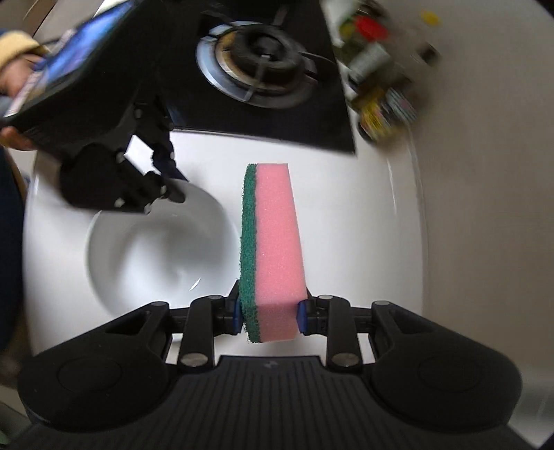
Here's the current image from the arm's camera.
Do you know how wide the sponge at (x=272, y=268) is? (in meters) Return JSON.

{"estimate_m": 0.029}

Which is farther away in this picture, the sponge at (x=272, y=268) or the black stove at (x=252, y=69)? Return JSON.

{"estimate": "black stove"}

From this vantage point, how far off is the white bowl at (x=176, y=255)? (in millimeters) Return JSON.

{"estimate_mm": 297}

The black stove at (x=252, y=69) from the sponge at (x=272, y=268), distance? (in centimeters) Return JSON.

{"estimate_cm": 34.7}

